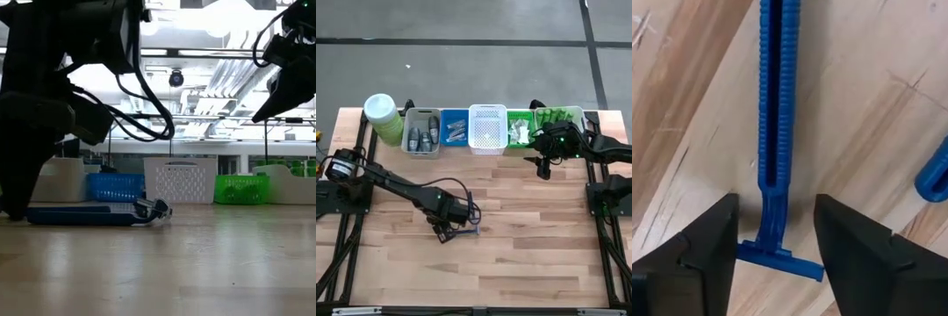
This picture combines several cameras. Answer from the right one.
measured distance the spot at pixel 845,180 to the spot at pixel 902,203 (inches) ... 0.9
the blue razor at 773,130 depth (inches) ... 3.4
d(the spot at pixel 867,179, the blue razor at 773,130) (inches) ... 1.4
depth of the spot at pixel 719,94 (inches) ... 3.3
